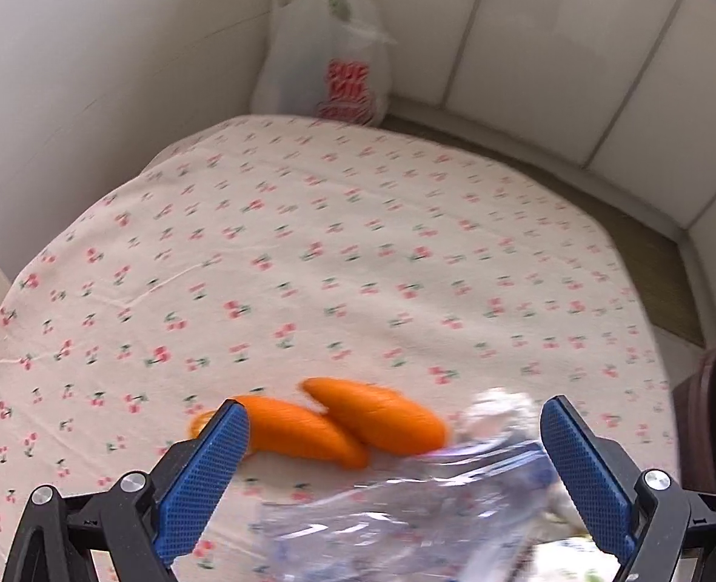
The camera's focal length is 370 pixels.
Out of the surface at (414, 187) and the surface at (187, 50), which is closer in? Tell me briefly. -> The surface at (414, 187) is closer to the camera.
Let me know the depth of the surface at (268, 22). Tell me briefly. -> Somewhere near 61.6 centimeters.
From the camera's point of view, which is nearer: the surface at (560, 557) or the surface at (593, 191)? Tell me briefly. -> That would be the surface at (560, 557).
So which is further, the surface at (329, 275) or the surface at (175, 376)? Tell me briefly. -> Probably the surface at (329, 275).
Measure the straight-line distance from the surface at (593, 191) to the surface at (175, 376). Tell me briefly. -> About 102.9 centimeters.
